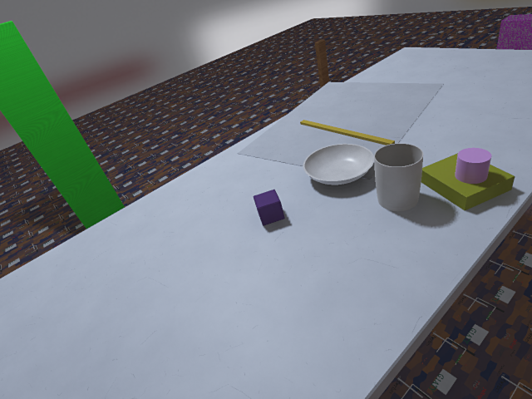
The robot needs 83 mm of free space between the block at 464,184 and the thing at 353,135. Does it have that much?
Yep.
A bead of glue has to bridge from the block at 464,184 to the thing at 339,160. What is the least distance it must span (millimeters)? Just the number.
72
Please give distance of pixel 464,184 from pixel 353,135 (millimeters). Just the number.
266
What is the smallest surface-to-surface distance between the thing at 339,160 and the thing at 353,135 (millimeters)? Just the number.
63
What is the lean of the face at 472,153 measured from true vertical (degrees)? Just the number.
90
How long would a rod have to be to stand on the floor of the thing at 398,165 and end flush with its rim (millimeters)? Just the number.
75
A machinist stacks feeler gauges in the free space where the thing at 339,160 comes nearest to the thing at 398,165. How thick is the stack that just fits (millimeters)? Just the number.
29
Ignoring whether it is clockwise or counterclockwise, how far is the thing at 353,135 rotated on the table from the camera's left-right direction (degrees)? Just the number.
49
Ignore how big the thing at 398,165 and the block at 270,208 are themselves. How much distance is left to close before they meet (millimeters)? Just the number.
146
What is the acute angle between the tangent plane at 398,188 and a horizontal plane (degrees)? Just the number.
88
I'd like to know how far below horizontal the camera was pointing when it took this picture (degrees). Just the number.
35
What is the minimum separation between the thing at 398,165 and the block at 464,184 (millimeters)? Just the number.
23
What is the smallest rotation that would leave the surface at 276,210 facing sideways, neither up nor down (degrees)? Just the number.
0
